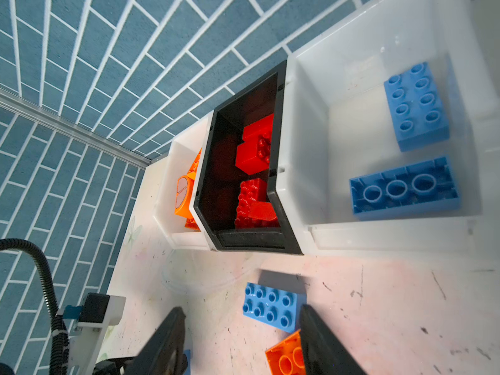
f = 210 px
Question: camera to the blue brick at [186, 21] distance pls
[A] 29.0 centimetres [B] 46.0 centimetres [C] 73.2 centimetres [D] 18.2 centimetres
Answer: [A]

Question: Does the blue brick at [186, 21] lie on the left-hand or right-hand side of the gripper?
[A] right [B] left
Answer: [B]

Question: How far is the blue lego at [419, 119] in front of your fingers, counting only the gripper's forward direction?
[A] 1.4 centimetres [B] 2.8 centimetres [C] 11.6 centimetres [D] 5.7 centimetres
Answer: [C]

Question: Please give the horizontal and the vertical move that line up the jaws with the blue lego at [419, 119].
[A] 14.7 centimetres to the left, then 6.2 centimetres down [B] 14.7 centimetres to the right, then 6.2 centimetres up [C] 14.7 centimetres to the right, then 6.2 centimetres down [D] 14.7 centimetres to the left, then 6.2 centimetres up
Answer: [B]

Question: For alignment with the red lego at [252, 158], would you move the gripper left or right?
[A] left [B] right
Answer: [B]

